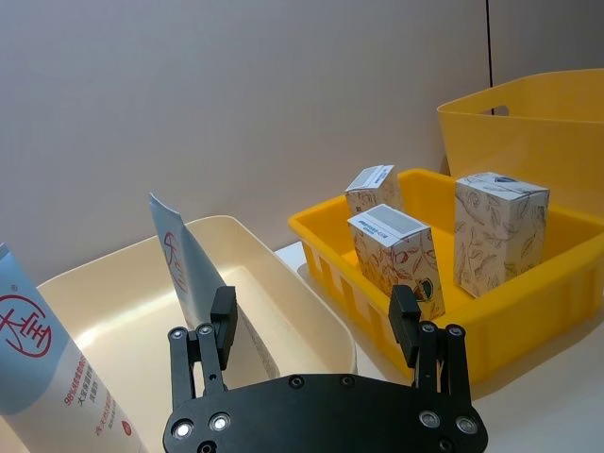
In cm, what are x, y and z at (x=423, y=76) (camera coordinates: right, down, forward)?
(17.1, -21.2, 51.7)

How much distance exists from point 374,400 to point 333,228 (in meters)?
0.318

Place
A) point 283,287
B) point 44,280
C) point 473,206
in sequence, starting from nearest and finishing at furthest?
point 473,206 < point 283,287 < point 44,280

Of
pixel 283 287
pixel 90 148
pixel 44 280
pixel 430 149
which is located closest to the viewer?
pixel 283 287

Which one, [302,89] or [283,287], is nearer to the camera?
[283,287]

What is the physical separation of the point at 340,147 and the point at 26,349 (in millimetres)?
408

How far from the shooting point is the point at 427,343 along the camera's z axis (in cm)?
15.1

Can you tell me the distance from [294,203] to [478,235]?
0.861 feet

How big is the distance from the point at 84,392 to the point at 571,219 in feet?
1.150

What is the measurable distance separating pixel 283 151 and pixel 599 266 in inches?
13.50

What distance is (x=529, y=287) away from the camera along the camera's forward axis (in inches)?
8.81

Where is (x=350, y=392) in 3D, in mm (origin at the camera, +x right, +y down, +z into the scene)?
(16, 54, 122)

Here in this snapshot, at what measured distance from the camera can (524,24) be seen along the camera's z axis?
1.805ft

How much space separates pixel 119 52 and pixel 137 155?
0.346 feet

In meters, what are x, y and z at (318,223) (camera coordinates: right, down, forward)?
(0.020, -0.006, 0.422)

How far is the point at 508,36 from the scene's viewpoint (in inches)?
21.55

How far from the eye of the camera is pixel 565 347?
0.261 meters

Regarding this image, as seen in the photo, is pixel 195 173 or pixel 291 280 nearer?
pixel 291 280

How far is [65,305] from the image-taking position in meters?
0.416

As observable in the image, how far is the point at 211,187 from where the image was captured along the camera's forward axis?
1.503 feet

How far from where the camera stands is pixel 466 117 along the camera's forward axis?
448 mm

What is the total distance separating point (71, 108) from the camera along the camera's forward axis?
14.87 inches
